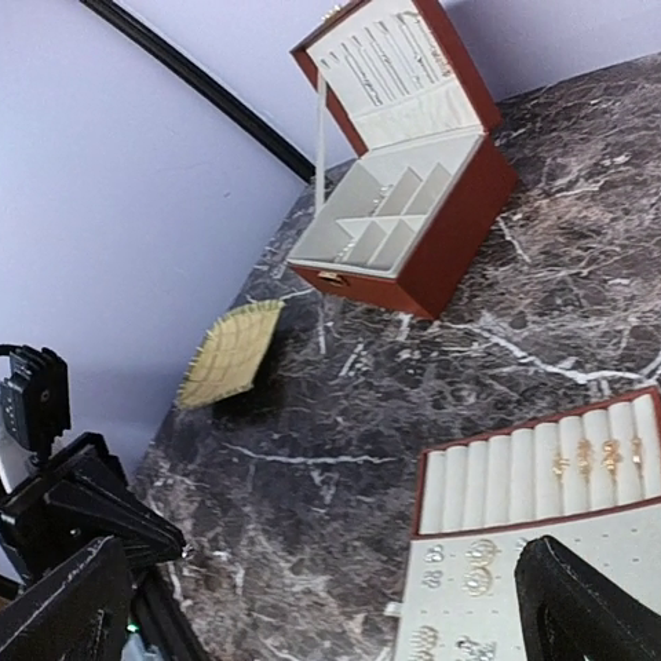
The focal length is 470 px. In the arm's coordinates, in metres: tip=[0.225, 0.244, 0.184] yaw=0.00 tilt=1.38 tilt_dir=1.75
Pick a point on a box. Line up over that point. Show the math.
Box: at (584, 475)
Where the gripper would land: (575, 634)
Offset right in the image ≈ 0.033 m
Offset up in the image ≈ 0.072 m
Image right, in the arm's axes = (cos(yaw), sin(yaw)) = (cos(0.00), sin(0.00)) = (1.000, 0.000)
Image up, in the arm's axes = (-sin(yaw), cos(yaw)) = (0.000, 1.000)
Move = offset right × image right + offset up × image up = 0.033 × (1.000, 0.000) + 0.072 × (0.000, 1.000) = (0.033, 0.072) m
New position = tip + move = (0.225, 0.244) + (0.033, 0.072) = (0.258, 0.316) m
Length of the move = √(0.033² + 0.072²) = 0.079 m
Already lined up (within 0.02 m)? 0.079 ≥ 0.02, so no
